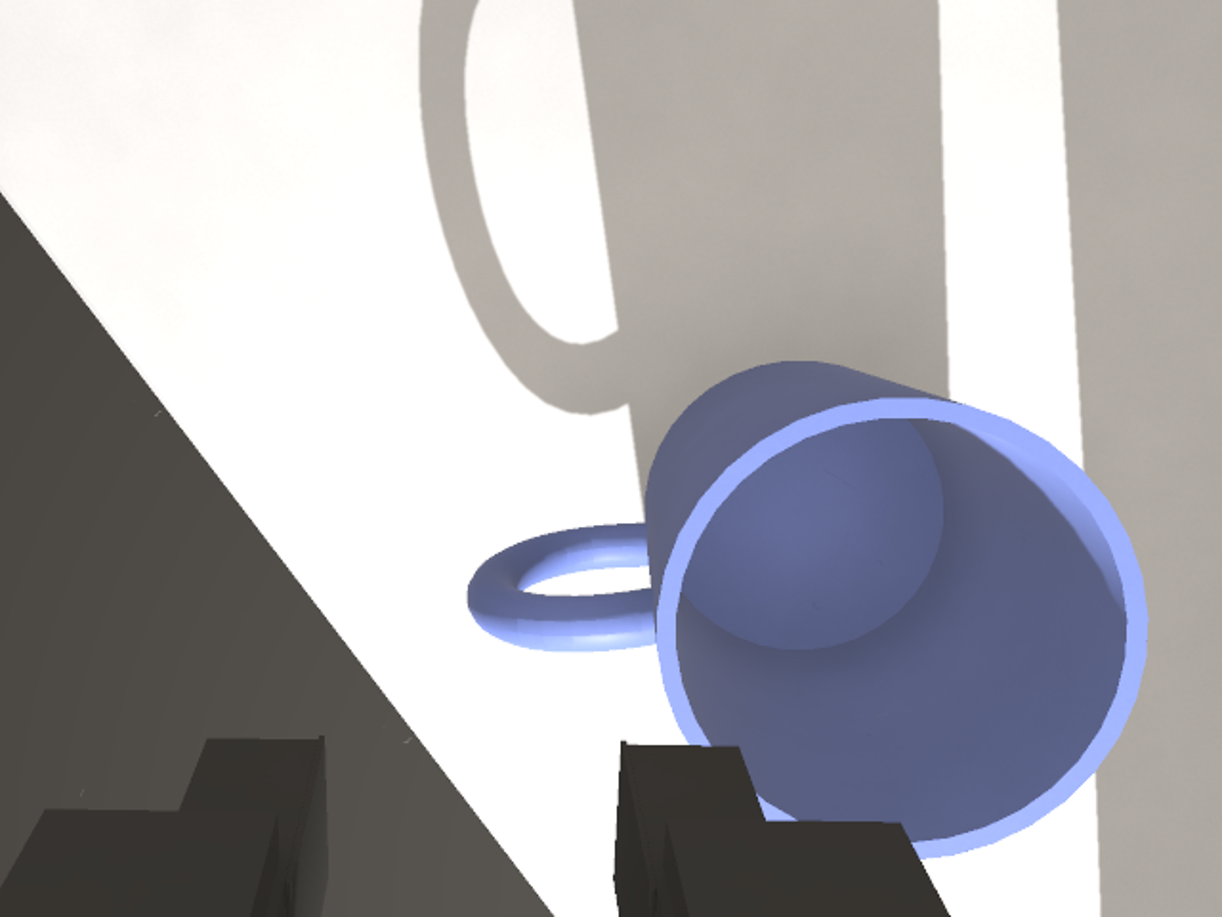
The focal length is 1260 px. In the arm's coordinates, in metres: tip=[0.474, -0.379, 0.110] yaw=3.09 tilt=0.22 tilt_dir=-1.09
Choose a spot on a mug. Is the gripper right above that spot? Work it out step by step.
Mug: at (862, 602)
Where the gripper would land: (520, 643)
Error right in the image ≈ 0.076 m
Error up in the image ≈ -0.011 m, after correcting for the viewing angle (in raw pixels, the point is above the landing spot)
Image right, in the arm's axes = (cos(yaw), sin(yaw)) = (cos(3.09), sin(3.09)) = (-0.999, 0.052)
Image up, in the arm's axes = (-sin(yaw), cos(yaw)) = (-0.052, -0.999)
Move = error right × image right + error up × image up = 0.076 × (-0.999, 0.052) + (-0.011) × (-0.052, -0.999) = (-0.075, 0.015) m
Target = tip + move = (0.474, -0.379) + (-0.075, 0.015) = (0.399, -0.364) m
Length of the move = √((-0.075)² + 0.015²) = 0.076 m
Lined up (within 0.02 m)? 0.076 ≥ 0.02, so no
